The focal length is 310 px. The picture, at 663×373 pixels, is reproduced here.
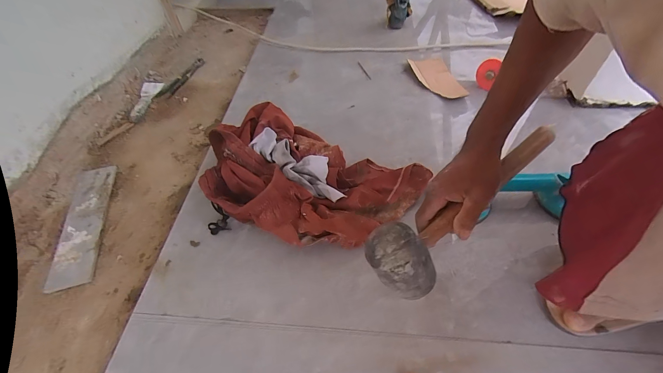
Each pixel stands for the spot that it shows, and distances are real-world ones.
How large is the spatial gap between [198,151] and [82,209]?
10.89 inches

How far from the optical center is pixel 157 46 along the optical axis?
3.540 feet

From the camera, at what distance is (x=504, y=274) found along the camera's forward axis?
51.7 cm

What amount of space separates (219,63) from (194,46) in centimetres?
16.7

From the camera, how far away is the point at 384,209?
58.1 cm

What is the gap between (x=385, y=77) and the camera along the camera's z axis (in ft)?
2.930

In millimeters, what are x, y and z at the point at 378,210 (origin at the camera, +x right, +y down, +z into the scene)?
(88, 45, 578)

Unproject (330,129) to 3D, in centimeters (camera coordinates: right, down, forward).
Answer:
(-0.1, -13.7, 74.8)

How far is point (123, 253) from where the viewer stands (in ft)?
2.049

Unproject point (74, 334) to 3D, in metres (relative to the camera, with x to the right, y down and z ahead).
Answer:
(-0.440, 0.253, 0.531)

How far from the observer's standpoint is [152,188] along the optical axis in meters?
0.729

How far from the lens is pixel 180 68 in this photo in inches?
42.63

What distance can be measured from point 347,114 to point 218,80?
0.494 m

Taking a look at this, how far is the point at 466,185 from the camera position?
37.0 centimetres

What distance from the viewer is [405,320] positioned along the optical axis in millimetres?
479

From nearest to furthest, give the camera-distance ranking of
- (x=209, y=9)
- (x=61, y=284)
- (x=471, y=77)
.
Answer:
(x=61, y=284)
(x=471, y=77)
(x=209, y=9)

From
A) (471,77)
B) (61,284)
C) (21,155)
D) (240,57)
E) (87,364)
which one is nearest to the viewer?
(87,364)

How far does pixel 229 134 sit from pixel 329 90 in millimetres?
368

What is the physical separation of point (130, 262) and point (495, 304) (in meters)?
0.670

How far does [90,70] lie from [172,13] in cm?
45.6

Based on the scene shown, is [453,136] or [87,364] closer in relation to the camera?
[87,364]

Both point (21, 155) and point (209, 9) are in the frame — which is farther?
point (209, 9)

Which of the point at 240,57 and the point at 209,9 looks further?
the point at 209,9
